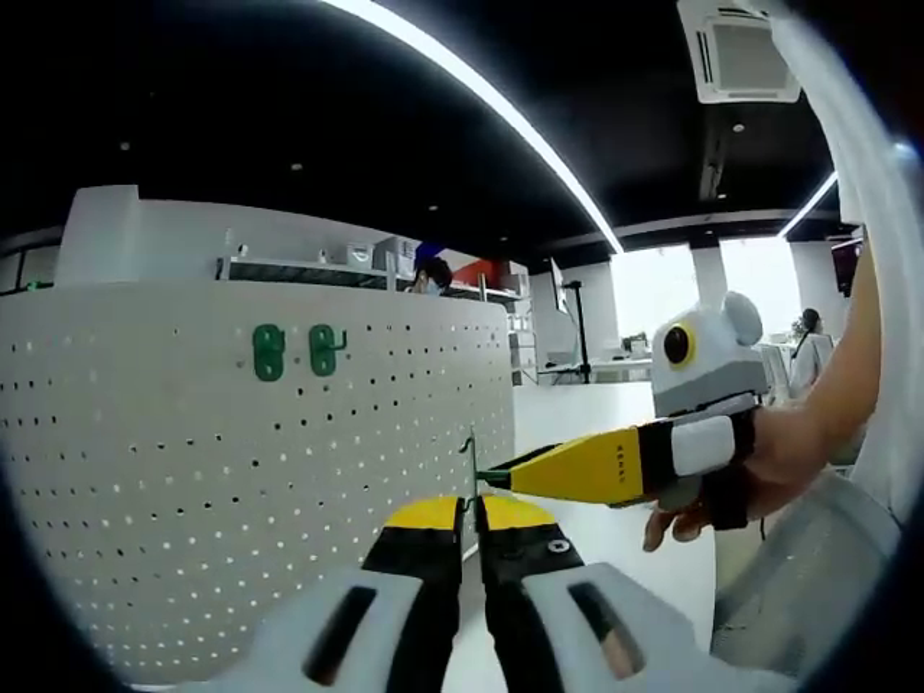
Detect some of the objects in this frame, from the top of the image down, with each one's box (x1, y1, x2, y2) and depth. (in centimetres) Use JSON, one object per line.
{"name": "metal shelf", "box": [218, 257, 388, 290], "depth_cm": 168.5}
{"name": "monitor on stand", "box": [549, 258, 590, 384], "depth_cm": 211.0}
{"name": "green plastic hook", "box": [309, 323, 348, 377], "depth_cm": 24.5}
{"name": "green plastic hook", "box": [251, 323, 286, 381], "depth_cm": 20.5}

